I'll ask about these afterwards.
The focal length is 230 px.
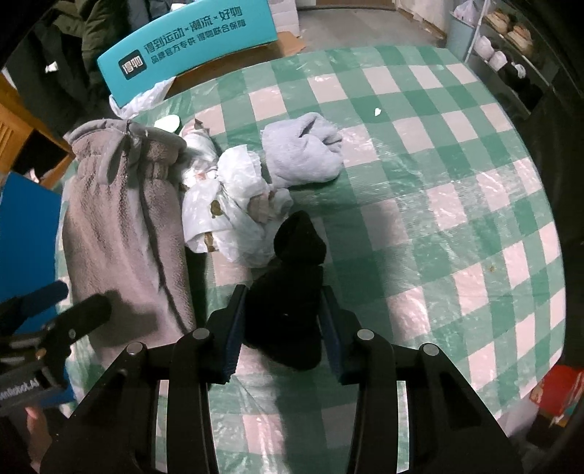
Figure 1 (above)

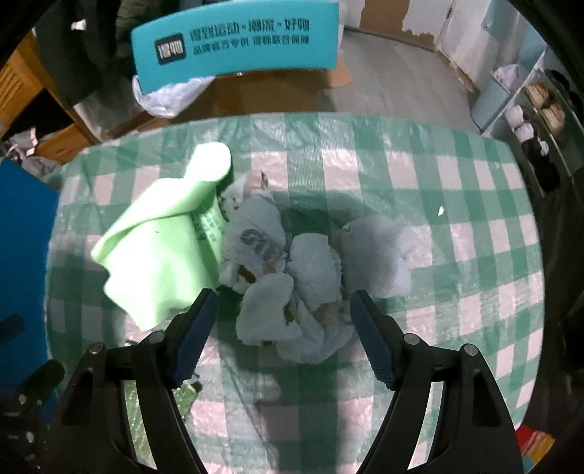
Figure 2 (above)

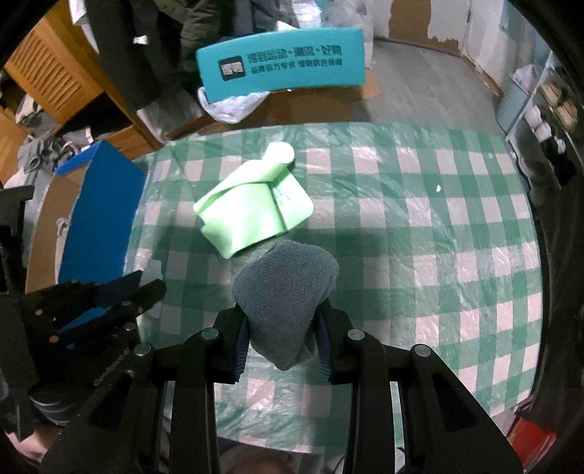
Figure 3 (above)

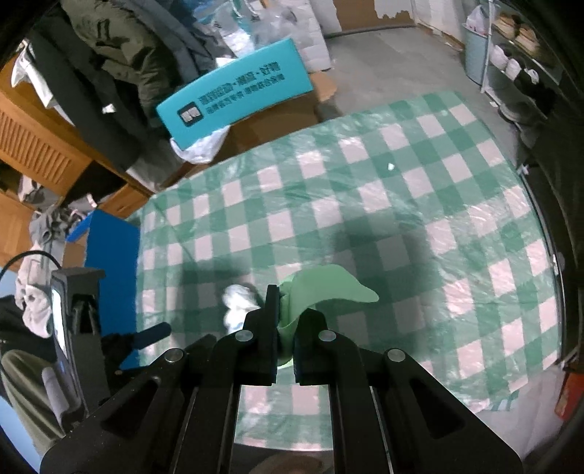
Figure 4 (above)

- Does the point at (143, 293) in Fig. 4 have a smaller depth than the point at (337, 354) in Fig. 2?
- No.
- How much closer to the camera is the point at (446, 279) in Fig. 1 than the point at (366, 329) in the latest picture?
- 7.1 cm.
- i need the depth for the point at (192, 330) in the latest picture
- ~27.1 cm.
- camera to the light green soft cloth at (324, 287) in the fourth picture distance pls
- ~11.5 cm.
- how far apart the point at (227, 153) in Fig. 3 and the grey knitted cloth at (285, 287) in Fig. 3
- ~25.0 cm.
